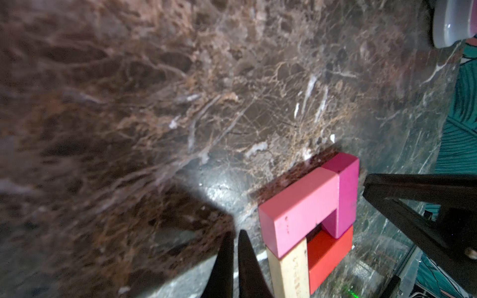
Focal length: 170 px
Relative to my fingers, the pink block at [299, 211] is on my right.
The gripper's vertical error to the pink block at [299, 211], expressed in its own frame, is 0.4 in up.
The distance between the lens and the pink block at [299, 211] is 4.0 in.
